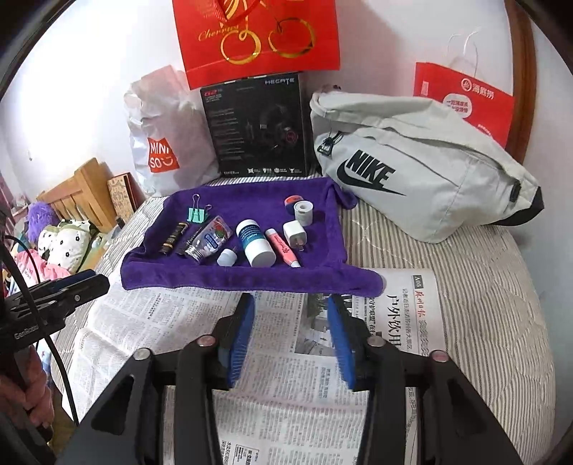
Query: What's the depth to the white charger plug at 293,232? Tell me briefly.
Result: The white charger plug at 293,232 has a depth from the camera of 31.2 cm.
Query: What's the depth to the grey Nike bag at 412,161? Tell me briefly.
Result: The grey Nike bag at 412,161 has a depth from the camera of 26.4 cm.
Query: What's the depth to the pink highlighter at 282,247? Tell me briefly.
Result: The pink highlighter at 282,247 has a depth from the camera of 31.4 cm.
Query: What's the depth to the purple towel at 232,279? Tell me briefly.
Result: The purple towel at 232,279 has a depth from the camera of 27.5 cm.
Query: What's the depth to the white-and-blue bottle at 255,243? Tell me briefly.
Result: The white-and-blue bottle at 255,243 has a depth from the camera of 29.2 cm.
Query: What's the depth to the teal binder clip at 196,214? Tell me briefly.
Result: The teal binder clip at 196,214 has a depth from the camera of 39.1 cm.
